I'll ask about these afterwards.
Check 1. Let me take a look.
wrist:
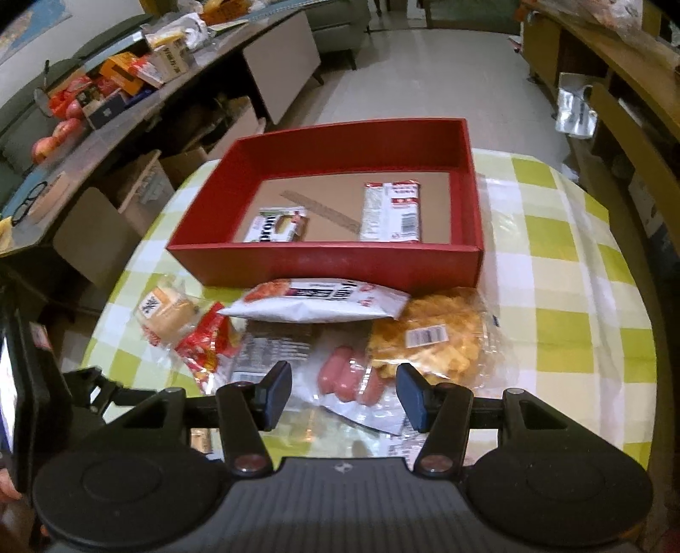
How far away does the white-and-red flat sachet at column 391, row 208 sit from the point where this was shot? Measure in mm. 310
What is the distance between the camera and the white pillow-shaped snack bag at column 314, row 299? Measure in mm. 219
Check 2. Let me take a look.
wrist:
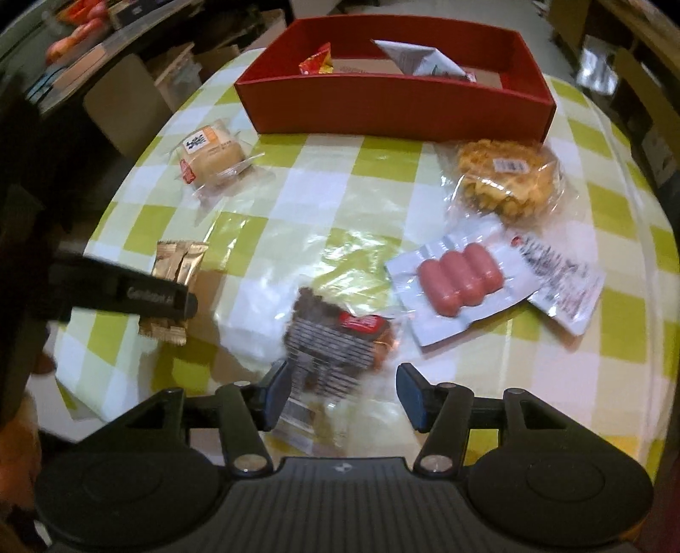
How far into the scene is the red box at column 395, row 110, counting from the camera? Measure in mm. 238
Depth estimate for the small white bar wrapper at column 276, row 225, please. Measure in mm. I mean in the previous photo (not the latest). 326
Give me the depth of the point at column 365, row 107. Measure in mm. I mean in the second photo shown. 242
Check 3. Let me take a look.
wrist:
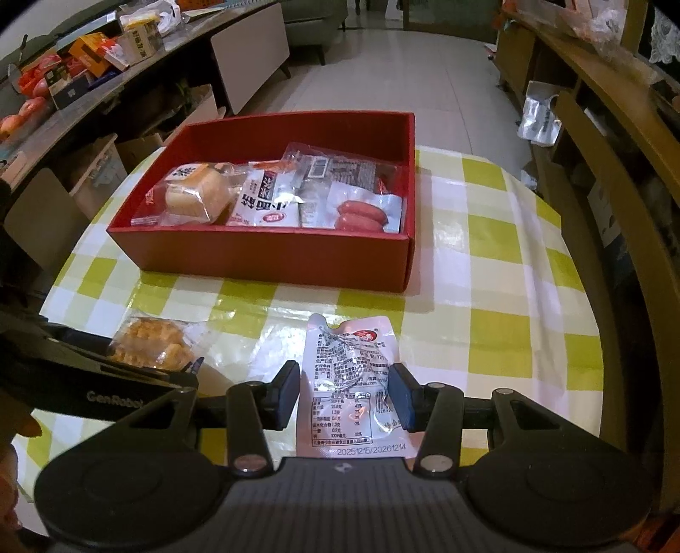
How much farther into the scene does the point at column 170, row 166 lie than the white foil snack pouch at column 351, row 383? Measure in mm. 176
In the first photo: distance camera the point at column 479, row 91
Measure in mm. 943
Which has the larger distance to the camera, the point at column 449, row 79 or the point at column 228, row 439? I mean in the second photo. point at column 449, row 79
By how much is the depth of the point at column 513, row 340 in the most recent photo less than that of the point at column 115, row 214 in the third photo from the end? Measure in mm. 162
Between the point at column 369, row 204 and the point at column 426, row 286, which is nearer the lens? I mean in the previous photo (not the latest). point at column 426, row 286
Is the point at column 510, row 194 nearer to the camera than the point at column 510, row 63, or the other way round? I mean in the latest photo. point at column 510, row 194
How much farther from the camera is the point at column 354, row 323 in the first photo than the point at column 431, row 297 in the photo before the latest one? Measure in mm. 55
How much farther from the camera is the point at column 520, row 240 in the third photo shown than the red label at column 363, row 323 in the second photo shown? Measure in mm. 86
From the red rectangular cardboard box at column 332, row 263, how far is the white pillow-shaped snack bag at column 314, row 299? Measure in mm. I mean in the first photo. 41
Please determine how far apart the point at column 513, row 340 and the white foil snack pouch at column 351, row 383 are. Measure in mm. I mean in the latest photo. 160
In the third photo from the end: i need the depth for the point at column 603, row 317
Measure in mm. 222
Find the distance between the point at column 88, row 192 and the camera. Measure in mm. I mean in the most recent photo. 403
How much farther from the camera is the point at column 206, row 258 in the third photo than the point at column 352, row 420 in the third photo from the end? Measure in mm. 45
